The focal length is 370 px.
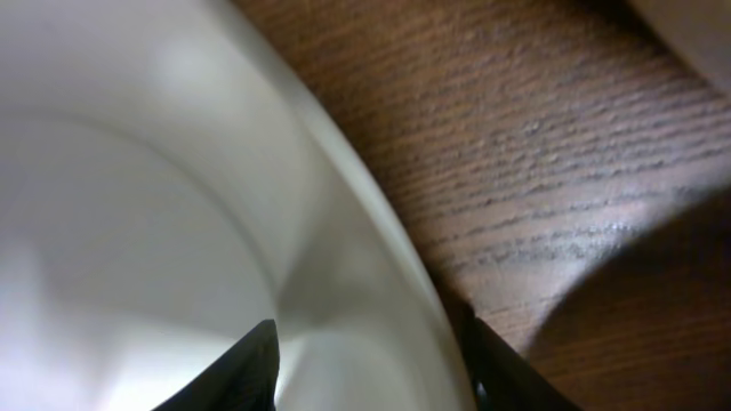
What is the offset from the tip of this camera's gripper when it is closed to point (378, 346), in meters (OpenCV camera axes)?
(0.004, 0.002, 0.000)

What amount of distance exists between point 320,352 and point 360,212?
4.2 centimetres

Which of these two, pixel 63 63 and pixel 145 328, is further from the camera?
pixel 145 328

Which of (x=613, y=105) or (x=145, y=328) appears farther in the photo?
(x=145, y=328)

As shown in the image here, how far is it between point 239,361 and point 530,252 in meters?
0.069

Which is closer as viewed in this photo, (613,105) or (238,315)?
(613,105)

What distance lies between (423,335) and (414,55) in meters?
0.066

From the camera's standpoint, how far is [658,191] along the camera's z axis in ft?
0.266

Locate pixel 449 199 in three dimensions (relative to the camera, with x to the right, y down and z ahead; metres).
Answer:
(0.020, -0.001, 0.087)

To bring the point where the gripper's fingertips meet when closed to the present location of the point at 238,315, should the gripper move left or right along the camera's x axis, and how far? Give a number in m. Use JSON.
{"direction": "left", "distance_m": 0.033}

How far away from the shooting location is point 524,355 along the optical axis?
0.097 metres

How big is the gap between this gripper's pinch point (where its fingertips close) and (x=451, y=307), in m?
0.025

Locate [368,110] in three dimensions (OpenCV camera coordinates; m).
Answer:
(0.001, -0.021, 0.081)

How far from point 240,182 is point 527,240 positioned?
2.72 inches

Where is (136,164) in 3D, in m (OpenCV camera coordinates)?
(-0.054, -0.009, 0.088)

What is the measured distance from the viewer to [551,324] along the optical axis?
94mm

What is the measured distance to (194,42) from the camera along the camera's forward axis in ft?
0.254

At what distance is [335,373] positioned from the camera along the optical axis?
0.101m

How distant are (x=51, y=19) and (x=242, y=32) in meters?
0.042

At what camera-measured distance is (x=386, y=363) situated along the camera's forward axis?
3.77 inches

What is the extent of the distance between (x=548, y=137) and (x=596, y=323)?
50 millimetres

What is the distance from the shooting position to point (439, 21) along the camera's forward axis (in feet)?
0.245

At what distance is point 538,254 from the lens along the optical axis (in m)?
0.088

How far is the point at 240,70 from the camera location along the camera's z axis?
0.257ft
